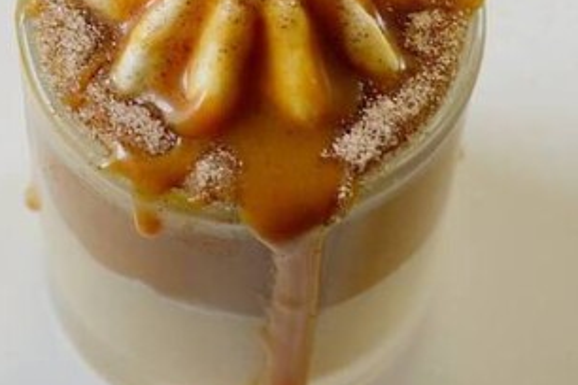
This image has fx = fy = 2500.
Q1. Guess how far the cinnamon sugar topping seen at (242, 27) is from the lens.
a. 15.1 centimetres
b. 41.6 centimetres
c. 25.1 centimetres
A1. b. 41.6 centimetres

